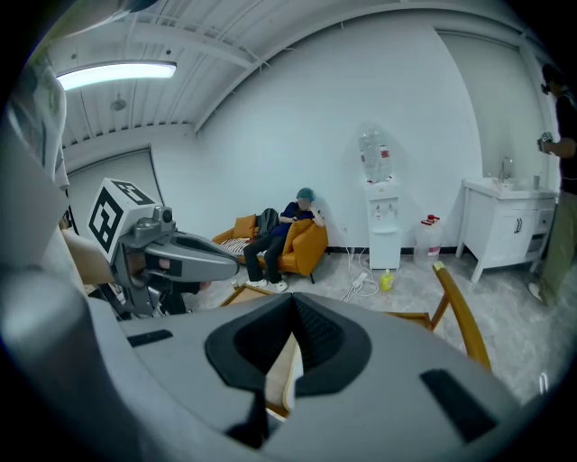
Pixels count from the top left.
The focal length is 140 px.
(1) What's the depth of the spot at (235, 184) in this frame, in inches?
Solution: 89.1
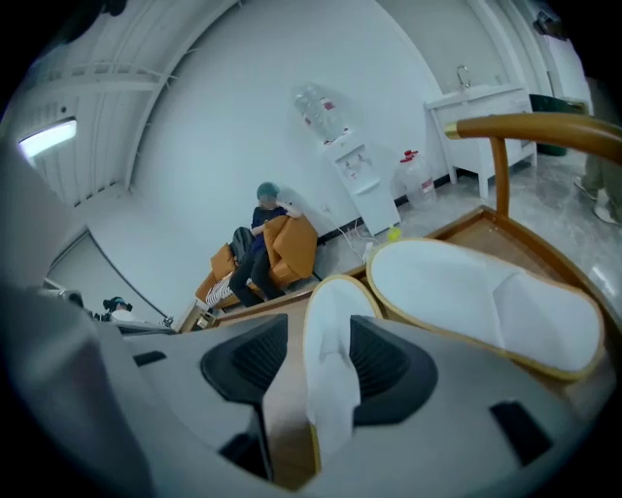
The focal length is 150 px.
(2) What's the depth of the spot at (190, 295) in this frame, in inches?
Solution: 86.6
